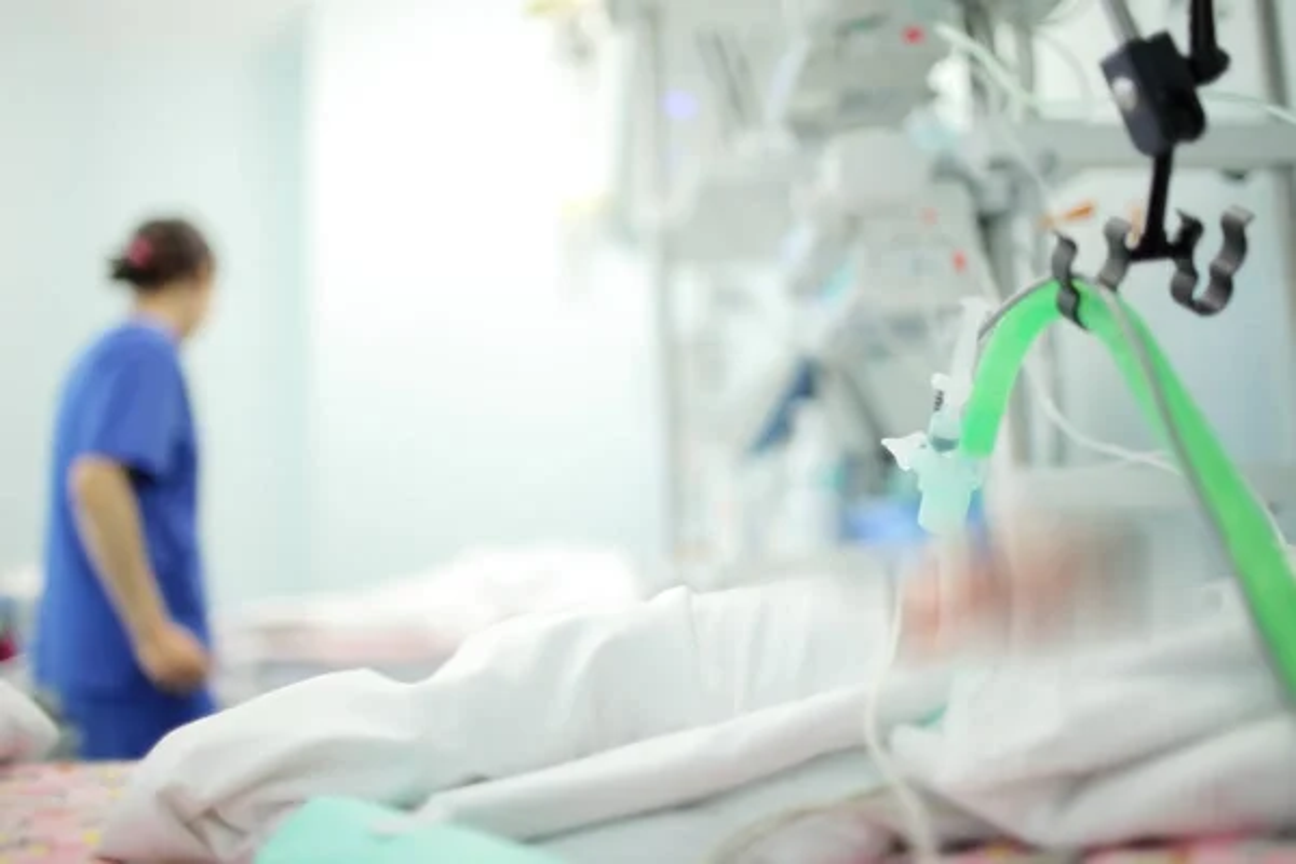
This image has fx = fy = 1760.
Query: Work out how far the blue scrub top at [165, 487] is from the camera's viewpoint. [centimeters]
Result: Approximately 321cm.
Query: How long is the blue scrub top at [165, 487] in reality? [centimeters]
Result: Estimated 67cm.
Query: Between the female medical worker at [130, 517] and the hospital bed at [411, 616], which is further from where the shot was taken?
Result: The hospital bed lies farther out.
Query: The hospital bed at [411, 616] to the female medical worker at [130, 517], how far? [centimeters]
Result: They're about 114cm apart.
